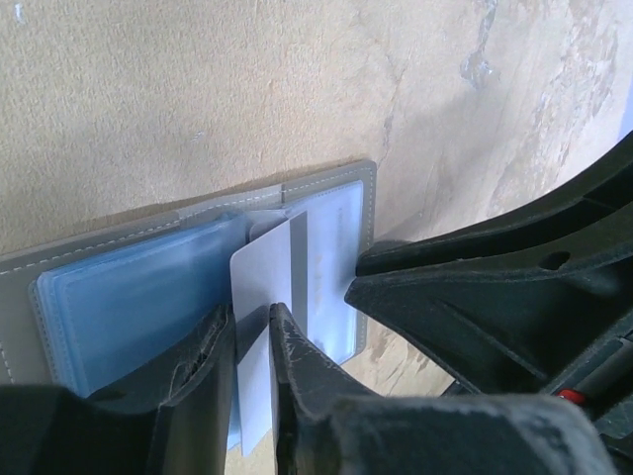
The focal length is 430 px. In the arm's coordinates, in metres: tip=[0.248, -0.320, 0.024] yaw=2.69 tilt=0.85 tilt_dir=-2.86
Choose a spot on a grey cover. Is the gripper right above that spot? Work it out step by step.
Grey cover: at (0, 277)
Where the gripper would land: (251, 313)
Gap right in the image ≈ -0.069 m
Gap up in the image ≈ 0.026 m
Image right, in the arm's axes = (cos(yaw), sin(yaw)) = (cos(2.69), sin(2.69)) = (-0.900, 0.436)
Image up, in the arm's axes = (-sin(yaw), cos(yaw)) = (-0.436, -0.900)
Move = gap right × image right + gap up × image up = -0.069 × (-0.900, 0.436) + 0.026 × (-0.436, -0.900) = (0.051, -0.053) m
Target = tip + move = (0.248, -0.320) + (0.051, -0.053) = (0.299, -0.373) m
Distance to move = √(0.051² + (-0.053)²) = 0.074 m
Lined up (within 0.02 m)? 0.074 ≥ 0.02, so no
